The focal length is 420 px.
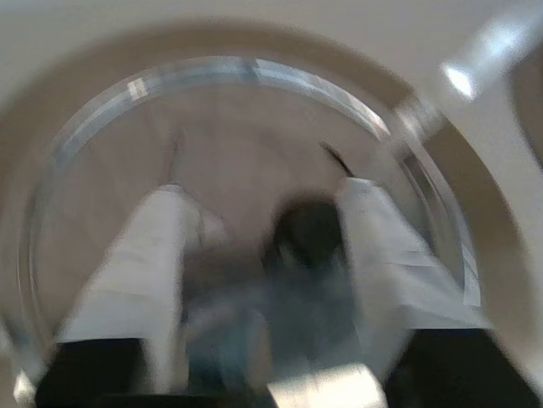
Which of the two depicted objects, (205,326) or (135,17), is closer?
(205,326)

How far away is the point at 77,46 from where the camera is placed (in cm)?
26.6

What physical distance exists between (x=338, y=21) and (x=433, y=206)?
155 millimetres

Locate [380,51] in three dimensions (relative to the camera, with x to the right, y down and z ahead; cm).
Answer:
(7.6, -10.9, 31.3)

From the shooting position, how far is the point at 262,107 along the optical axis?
0.887 ft

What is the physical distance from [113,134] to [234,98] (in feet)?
0.260

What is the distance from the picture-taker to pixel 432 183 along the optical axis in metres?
0.265

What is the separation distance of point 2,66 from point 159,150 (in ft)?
0.388

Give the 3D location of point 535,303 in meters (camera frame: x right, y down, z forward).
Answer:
(0.146, 0.056, 0.247)

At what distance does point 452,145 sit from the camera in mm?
284

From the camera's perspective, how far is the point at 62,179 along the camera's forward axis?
8.83 inches

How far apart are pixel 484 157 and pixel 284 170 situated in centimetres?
13.5

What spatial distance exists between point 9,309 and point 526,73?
37.1 centimetres

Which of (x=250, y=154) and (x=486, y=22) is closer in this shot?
(x=250, y=154)

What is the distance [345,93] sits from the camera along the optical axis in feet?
0.920

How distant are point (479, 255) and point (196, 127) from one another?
182mm

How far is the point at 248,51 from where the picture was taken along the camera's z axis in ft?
0.932

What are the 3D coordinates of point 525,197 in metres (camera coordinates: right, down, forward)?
(0.157, -0.003, 0.280)

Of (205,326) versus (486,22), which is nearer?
(205,326)

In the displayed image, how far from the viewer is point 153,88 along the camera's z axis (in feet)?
0.850

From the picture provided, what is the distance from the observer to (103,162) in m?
0.235
